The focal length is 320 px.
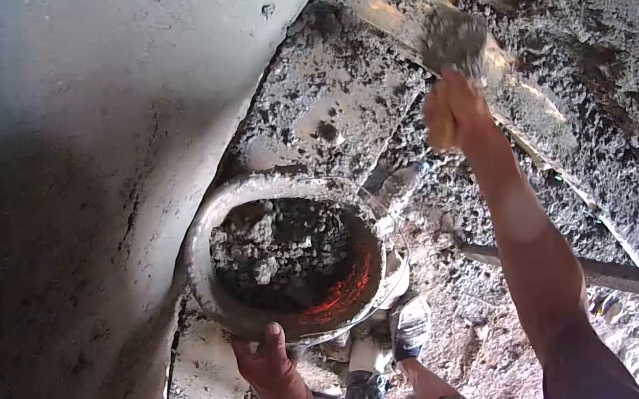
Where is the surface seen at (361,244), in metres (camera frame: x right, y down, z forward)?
(0.063, 0.066, 0.463)

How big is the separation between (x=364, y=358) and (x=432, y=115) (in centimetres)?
64.0

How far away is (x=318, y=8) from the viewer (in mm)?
431

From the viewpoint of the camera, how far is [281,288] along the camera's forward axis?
0.449 m

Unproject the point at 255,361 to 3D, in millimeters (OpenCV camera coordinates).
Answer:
(-81, 190, 336)

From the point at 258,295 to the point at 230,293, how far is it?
4.7 cm

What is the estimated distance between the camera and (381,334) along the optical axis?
33.09 inches

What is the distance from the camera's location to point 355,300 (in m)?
0.442

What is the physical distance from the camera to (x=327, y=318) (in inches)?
16.67

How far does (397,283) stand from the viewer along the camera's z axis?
69.9 cm

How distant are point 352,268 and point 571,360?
0.342 meters

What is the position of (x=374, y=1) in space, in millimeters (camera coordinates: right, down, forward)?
(77, -326, 434)

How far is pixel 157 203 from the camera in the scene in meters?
0.231

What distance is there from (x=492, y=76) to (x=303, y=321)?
51.2 centimetres

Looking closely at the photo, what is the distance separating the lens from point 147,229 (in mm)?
230

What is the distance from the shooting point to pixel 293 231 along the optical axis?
1.535 ft
